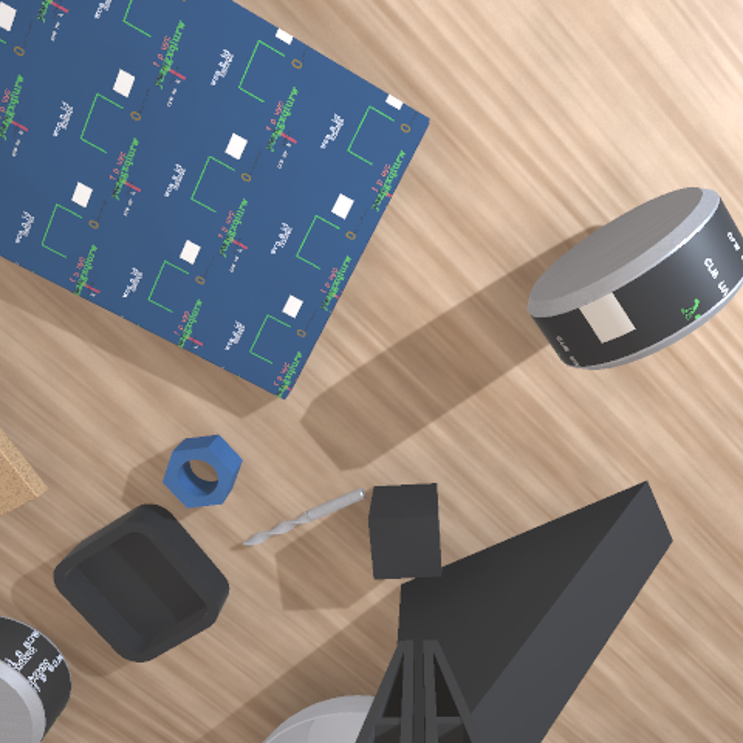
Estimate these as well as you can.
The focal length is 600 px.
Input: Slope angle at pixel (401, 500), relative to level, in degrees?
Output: 90°
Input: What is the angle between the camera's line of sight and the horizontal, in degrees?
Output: 73°
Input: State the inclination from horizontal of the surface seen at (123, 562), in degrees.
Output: 0°
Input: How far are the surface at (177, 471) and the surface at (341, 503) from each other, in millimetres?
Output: 85mm
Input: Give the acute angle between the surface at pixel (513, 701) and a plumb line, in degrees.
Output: 47°
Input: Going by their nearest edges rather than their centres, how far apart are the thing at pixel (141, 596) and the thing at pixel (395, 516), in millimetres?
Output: 90mm
